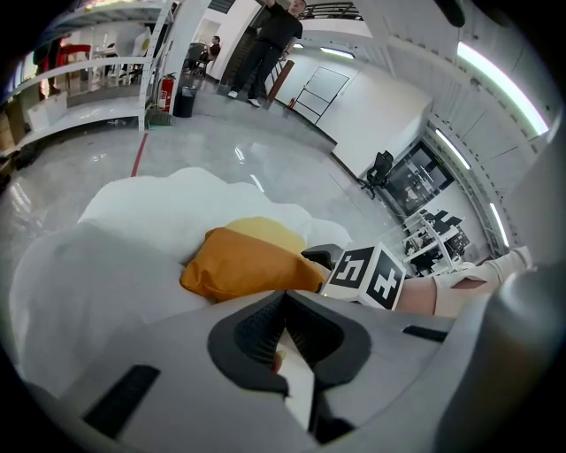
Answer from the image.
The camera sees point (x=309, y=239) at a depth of 21 inches.
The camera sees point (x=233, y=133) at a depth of 51 inches.
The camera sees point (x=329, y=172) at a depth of 84 inches.
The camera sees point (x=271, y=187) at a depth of 41 inches.
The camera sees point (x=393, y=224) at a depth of 108 inches.
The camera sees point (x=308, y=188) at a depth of 53 inches.
